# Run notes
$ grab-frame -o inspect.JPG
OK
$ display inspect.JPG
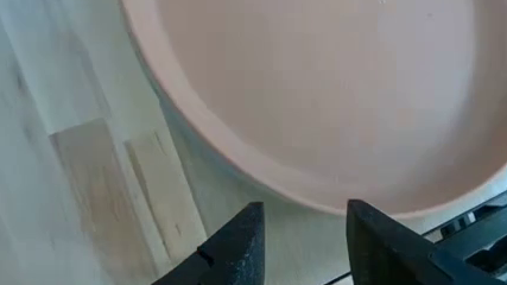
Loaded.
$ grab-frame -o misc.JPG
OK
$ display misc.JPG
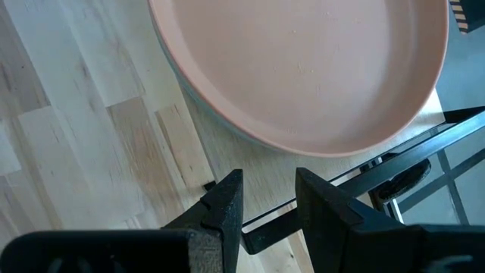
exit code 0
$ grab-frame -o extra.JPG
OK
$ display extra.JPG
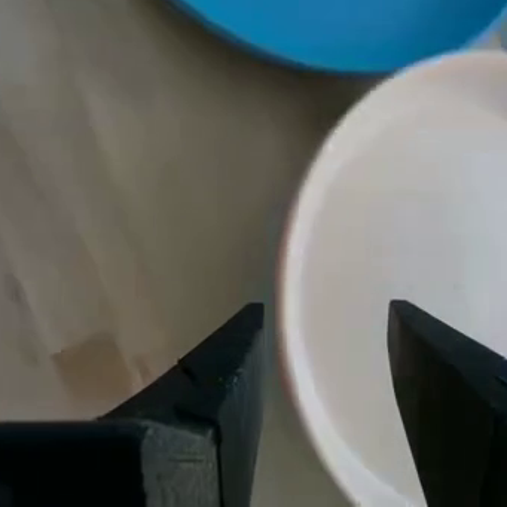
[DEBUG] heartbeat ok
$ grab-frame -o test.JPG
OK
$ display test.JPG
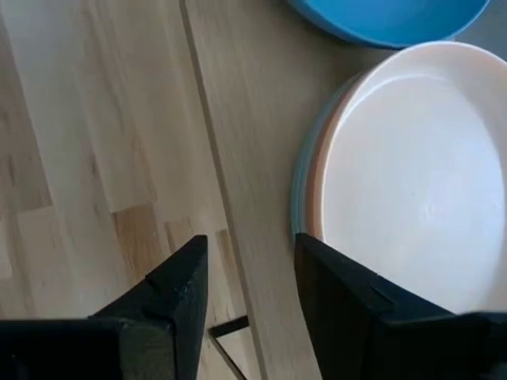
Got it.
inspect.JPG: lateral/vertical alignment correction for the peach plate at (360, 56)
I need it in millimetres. 29 mm to the right, 35 mm up
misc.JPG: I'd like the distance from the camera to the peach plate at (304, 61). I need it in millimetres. Approx. 151 mm
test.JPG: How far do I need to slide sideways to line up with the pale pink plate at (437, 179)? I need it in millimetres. 124 mm to the right
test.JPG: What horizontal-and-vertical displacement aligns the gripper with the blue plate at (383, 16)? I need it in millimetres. 90 mm to the right, 83 mm up
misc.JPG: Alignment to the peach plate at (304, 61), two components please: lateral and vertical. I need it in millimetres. 24 mm to the right, 46 mm up
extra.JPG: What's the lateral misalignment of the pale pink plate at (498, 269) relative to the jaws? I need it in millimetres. 77 mm to the right
